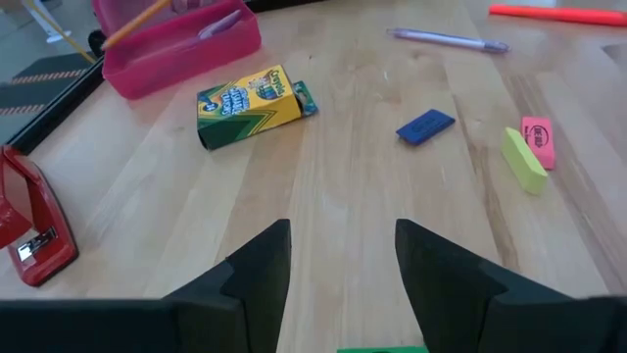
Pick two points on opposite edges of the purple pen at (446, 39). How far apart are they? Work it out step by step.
Real size ~ 14.1 cm
Endpoints: (388, 30), (508, 49)
Size in pixels = sqrt((508 - 388)**2 + (49 - 30)**2) = 121 px
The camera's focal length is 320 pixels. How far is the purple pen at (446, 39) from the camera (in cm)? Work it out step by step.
Depth = focal length * real size / size in pixels = 320 * 14.1 / 121 = 37.3 cm
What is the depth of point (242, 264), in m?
0.073
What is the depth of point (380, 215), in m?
0.217
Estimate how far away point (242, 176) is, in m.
0.271
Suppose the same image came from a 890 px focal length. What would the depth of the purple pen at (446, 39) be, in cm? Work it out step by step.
Depth = focal length * real size / size in pixels = 890 * 14.1 / 121 = 103.7 cm
